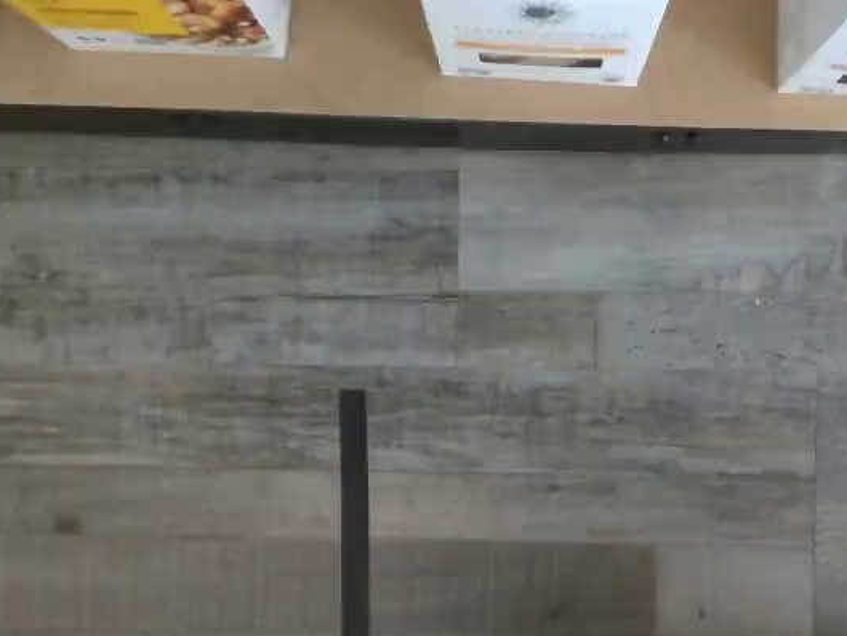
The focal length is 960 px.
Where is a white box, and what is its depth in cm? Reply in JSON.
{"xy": [541, 32], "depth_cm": 50.3}
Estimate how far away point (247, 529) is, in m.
0.670
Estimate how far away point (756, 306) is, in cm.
66.3
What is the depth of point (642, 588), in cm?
66.6
